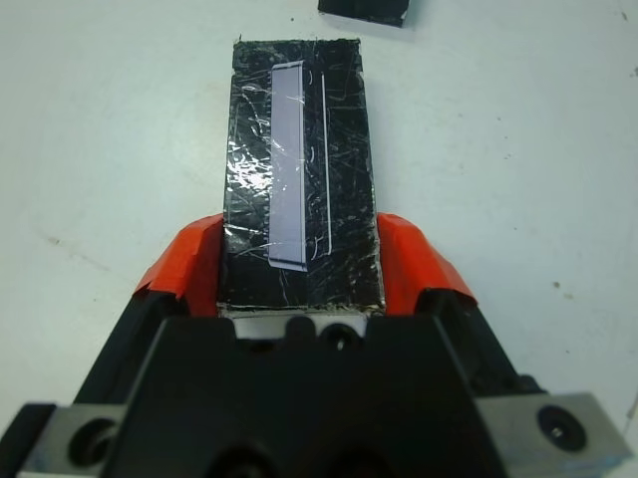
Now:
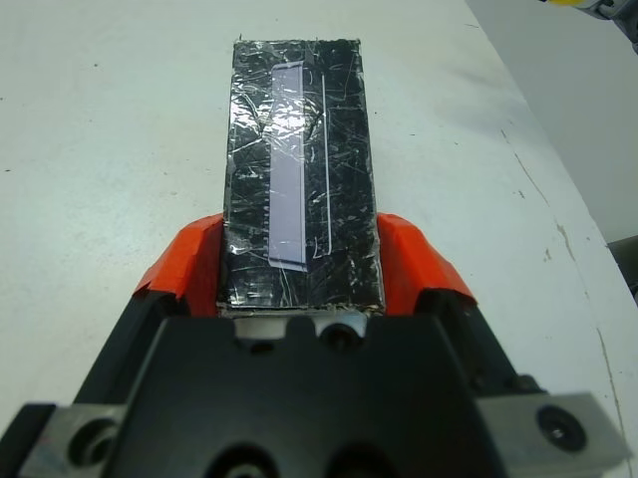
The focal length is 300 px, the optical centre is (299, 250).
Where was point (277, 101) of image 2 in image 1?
moved
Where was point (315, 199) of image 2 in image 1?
moved
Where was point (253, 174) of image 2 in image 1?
moved
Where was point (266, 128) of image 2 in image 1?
moved
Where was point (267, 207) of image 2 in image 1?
moved
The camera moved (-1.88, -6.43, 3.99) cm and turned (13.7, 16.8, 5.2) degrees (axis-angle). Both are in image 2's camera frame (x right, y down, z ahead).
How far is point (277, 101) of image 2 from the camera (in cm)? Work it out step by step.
In image 1: it moved, so can't triangulate
Estimated depth ≈ 12.9 cm
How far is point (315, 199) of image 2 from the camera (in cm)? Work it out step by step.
In image 1: it moved, so can't triangulate
Estimated depth ≈ 11.5 cm
